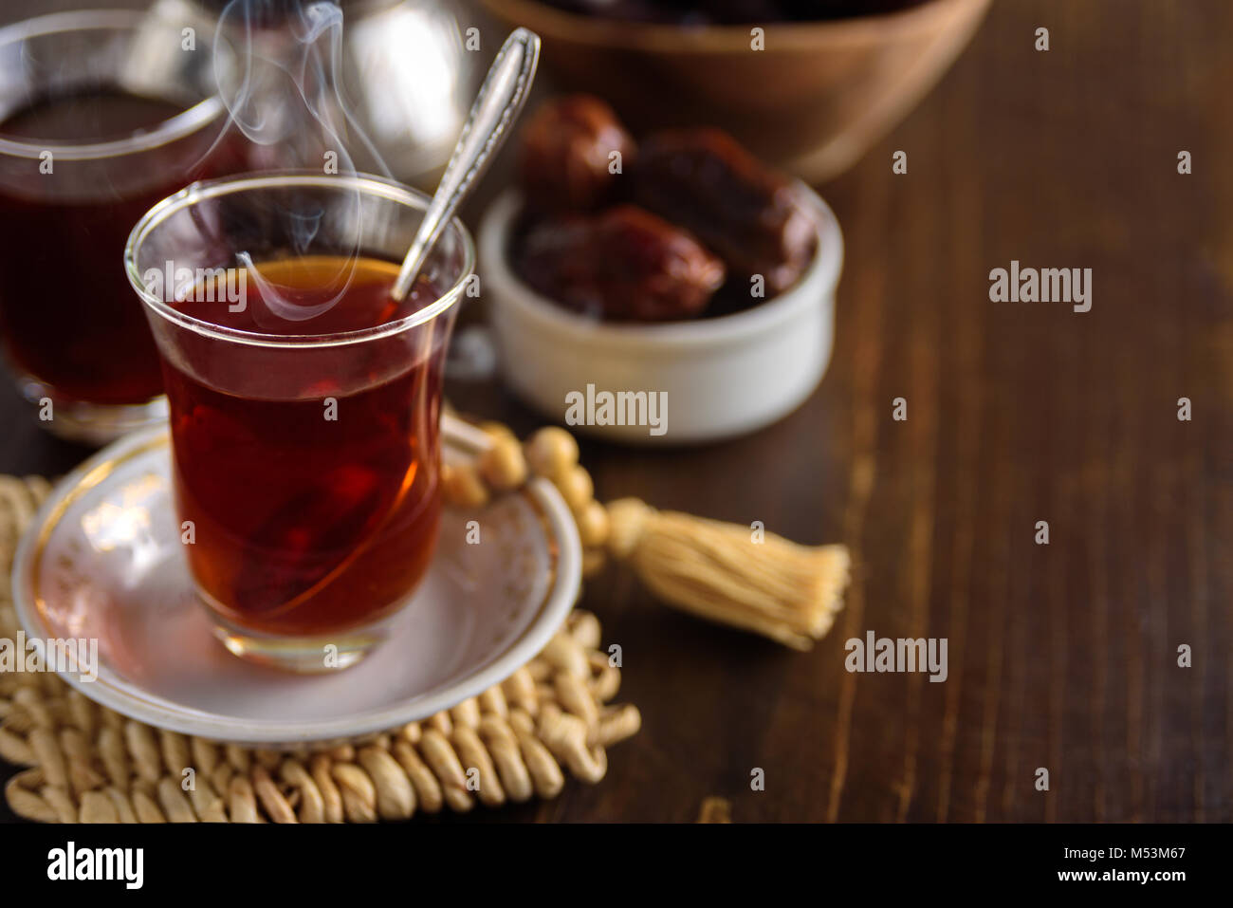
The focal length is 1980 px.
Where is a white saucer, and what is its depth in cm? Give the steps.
Position in the image: (249, 703)
Edge pixels: (17, 600), (565, 615)
Span in the image = sqrt((565 - 17)^2 + (615 - 600)^2) = 548 px
Actual span: about 11.3 cm
Depth = focal length * actual span / span in the image = 1980 * 11.3 / 548 = 40.8 cm
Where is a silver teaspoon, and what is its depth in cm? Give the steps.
Position in the image: (476, 144)
Edge pixels: (395, 298), (533, 33)
Span in the image = sqrt((533 - 395)^2 + (298 - 33)^2) = 299 px
Actual span: about 5.9 cm
Depth = focal length * actual span / span in the image = 1980 * 5.9 / 299 = 39.1 cm
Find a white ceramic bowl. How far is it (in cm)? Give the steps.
Position in the image: (666, 356)
Edge pixels: (496, 336), (829, 356)
Span in the image = sqrt((829 - 496)^2 + (356 - 336)^2) = 334 px
Actual span: about 8.3 cm
Depth = focal length * actual span / span in the image = 1980 * 8.3 / 334 = 49.2 cm
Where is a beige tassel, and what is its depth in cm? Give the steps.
Position in the image: (674, 546)
Edge pixels: (452, 468), (834, 616)
Span in the image = sqrt((834 - 452)^2 + (616 - 468)^2) = 410 px
Actual span: about 9.1 cm
Depth = focal length * actual span / span in the image = 1980 * 9.1 / 410 = 43.9 cm
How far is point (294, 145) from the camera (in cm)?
51.5
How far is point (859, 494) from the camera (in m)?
0.480
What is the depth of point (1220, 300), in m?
0.552
